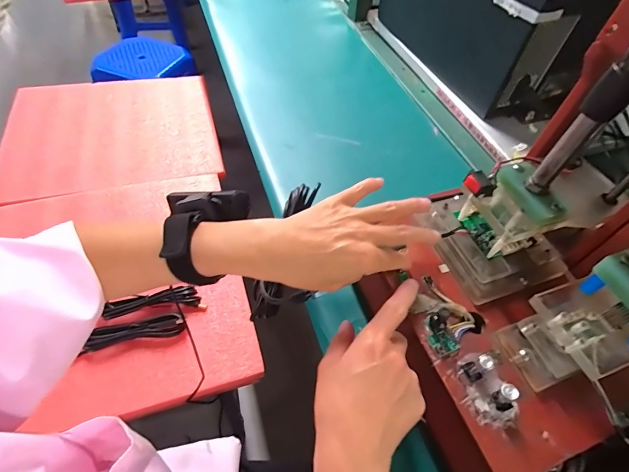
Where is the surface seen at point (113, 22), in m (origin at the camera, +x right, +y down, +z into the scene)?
(-1.288, -1.369, 2.285)

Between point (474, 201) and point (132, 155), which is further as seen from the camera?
point (132, 155)

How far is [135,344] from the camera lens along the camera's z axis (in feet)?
1.765

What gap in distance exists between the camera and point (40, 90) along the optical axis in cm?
98.0

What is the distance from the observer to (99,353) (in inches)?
20.70

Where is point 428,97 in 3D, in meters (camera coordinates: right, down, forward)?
(0.212, -0.256, 0.662)

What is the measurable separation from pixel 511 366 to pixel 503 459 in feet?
0.225

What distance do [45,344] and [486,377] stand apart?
1.027 feet

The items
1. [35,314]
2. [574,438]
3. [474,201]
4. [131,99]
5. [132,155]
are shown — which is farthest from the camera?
[131,99]

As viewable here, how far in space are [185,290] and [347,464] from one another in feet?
1.424

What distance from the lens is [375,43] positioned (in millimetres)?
797

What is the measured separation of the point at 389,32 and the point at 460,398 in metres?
0.792

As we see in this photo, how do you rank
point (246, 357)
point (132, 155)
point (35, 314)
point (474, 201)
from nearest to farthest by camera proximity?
point (35, 314), point (474, 201), point (246, 357), point (132, 155)

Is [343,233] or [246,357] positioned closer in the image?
[343,233]

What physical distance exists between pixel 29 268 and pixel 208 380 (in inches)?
12.84

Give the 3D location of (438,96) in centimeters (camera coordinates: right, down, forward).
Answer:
(22.7, -25.6, 65.3)

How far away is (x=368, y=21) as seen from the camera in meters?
0.816

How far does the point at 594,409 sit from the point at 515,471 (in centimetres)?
8.4

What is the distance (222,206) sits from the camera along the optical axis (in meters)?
0.310

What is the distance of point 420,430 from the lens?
0.320 meters

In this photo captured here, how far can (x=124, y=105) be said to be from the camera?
3.386 feet

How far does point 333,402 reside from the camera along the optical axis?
23.4 centimetres

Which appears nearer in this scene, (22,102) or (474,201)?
(474,201)
